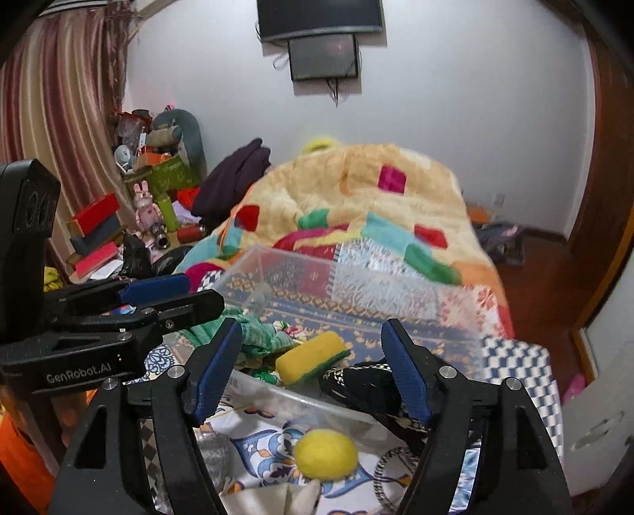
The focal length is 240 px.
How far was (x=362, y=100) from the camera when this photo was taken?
1.207 m

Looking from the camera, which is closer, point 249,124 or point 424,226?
point 424,226

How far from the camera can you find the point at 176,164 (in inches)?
56.46

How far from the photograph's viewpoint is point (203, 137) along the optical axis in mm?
1548

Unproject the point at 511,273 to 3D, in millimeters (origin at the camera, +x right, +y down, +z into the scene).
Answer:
(1196, 65, 1089)

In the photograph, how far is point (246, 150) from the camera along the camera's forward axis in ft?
3.109

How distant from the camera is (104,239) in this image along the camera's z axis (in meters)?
0.855

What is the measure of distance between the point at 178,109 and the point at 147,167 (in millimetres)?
528

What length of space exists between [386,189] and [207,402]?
0.713 metres

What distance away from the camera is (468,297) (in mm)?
217

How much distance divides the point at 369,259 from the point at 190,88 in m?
1.866

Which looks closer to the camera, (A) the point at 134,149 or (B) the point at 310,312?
(B) the point at 310,312

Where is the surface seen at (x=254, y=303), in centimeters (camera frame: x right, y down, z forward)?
(-6.8, 5.0, 29.5)

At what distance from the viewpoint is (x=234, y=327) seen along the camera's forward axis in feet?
0.354

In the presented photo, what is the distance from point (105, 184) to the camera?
1.259 m

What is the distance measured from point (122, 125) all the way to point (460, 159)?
2.529 m

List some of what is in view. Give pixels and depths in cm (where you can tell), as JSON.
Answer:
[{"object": "green knitted cloth", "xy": [254, 337], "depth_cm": 20.0}, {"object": "heaped patchwork blanket", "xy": [357, 206], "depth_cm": 59.9}, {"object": "chain strap", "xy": [369, 380]}, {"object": "yellow sponge", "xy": [313, 357], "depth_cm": 19.6}, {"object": "yellow ball", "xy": [327, 454], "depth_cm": 12.8}, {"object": "clear plastic box", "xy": [357, 285]}]

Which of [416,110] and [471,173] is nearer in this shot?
[416,110]
